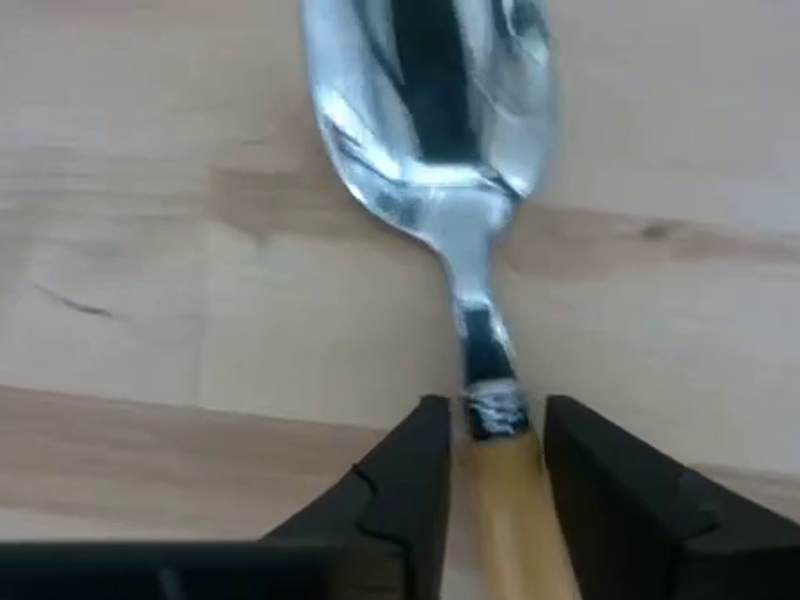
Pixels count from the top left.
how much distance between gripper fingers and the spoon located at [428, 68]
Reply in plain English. Straight-line range from the fingertips to the spoon located at [428, 68]: 7 cm.
